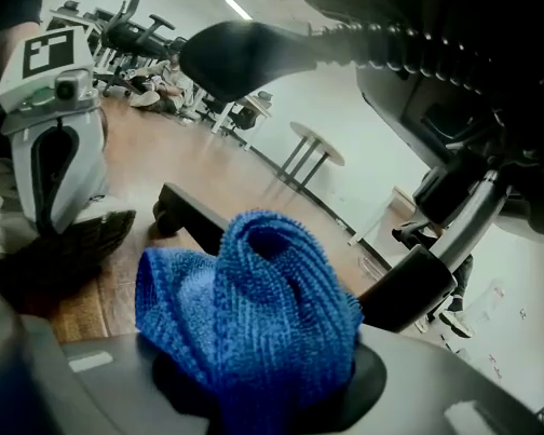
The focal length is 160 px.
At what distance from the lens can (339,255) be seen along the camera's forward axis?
100.8 cm

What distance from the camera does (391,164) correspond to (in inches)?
83.29

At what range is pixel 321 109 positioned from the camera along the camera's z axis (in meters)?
2.569

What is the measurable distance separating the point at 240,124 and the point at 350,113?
2.017m

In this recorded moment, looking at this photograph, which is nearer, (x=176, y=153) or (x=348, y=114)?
(x=176, y=153)

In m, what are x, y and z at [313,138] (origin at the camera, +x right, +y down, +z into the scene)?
(0.596, -1.140, 2.204)

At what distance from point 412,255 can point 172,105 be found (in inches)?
87.47

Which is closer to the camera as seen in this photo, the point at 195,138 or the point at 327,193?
the point at 195,138

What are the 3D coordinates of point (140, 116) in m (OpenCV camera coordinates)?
(-0.940, -0.753, 0.883)

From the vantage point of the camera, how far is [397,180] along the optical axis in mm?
2078

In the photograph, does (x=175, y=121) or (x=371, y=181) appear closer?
(x=175, y=121)

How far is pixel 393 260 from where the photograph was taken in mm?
2030

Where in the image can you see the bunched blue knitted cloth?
[253,303]

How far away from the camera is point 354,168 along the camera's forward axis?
93.40 inches

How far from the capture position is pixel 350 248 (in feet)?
4.701

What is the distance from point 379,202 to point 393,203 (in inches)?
21.45

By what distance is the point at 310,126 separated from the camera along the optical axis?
266.0 centimetres

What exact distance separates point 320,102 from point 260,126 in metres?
1.195
